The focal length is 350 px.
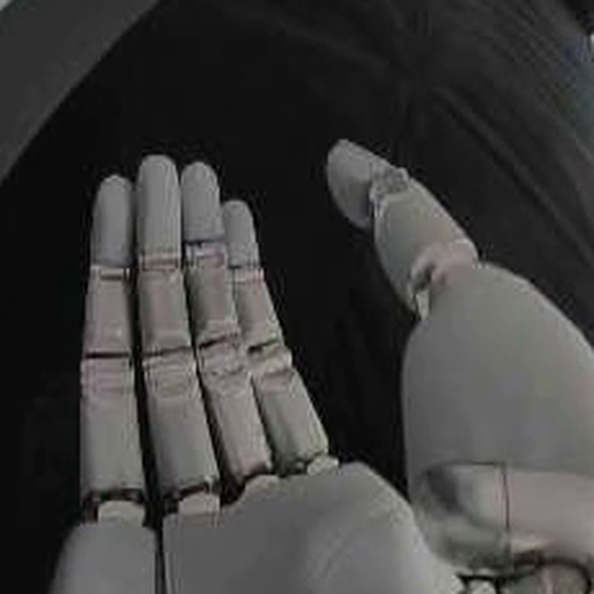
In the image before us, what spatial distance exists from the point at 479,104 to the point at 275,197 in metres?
0.741

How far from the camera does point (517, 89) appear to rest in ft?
3.397

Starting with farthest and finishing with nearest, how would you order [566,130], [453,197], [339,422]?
[566,130]
[453,197]
[339,422]

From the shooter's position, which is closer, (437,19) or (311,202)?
(311,202)

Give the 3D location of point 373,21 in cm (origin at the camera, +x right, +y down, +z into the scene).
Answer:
(20.7, -63.3, 86.0)

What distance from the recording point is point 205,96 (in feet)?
2.163

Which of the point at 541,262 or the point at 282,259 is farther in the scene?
the point at 541,262

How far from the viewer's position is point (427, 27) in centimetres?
93.3

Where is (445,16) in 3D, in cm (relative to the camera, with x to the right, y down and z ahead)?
(50.5, -78.7, 98.6)

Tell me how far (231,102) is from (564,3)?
2498mm

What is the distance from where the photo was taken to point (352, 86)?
77.8 centimetres

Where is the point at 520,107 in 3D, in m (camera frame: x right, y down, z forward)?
(0.798, -0.546, 1.011)

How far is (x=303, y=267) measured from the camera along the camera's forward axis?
64.4cm

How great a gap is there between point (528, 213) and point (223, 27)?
37.28 inches

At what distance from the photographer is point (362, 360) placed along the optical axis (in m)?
0.639

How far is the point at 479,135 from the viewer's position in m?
0.889

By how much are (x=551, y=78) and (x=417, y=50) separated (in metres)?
0.863

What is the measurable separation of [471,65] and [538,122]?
346 millimetres

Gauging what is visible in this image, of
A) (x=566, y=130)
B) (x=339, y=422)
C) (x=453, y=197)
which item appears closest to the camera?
(x=339, y=422)

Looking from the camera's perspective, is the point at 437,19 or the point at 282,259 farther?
the point at 437,19

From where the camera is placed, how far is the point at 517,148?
0.947m

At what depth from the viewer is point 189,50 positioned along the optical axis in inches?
26.50

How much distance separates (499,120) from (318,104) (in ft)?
2.141
